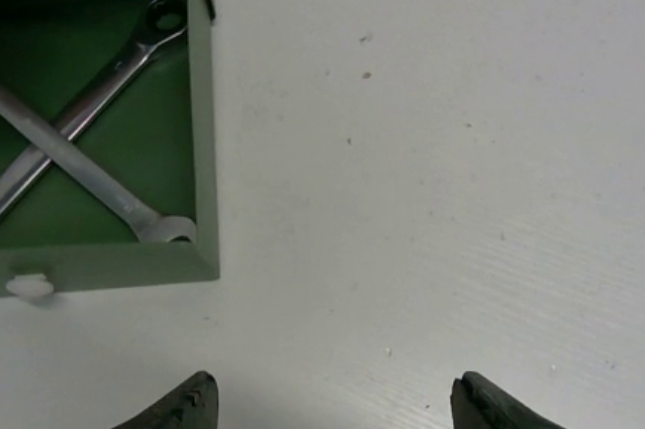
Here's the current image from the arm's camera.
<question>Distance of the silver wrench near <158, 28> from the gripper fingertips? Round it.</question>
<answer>About 30 cm from the silver wrench near <158, 28>.</answer>
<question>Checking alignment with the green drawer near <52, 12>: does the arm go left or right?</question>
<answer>Left, I think.</answer>
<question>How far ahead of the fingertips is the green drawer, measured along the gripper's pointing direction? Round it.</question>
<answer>Estimated 30 cm.</answer>
